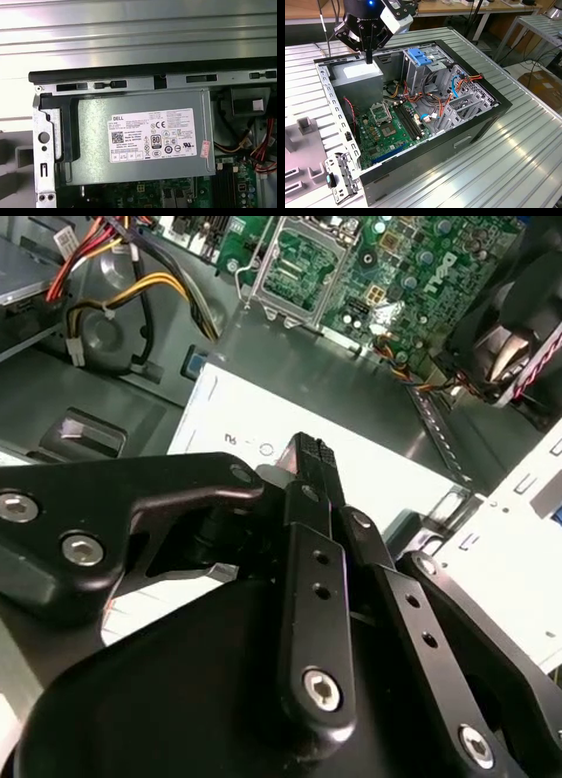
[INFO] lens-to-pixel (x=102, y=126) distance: 21.8 centimetres.
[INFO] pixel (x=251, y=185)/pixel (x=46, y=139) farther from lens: Pixel (x=251, y=185).
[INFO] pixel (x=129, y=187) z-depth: 34.9 centimetres.
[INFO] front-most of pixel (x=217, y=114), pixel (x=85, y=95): Pixel (x=85, y=95).
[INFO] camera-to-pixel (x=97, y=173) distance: 21.6 centimetres.
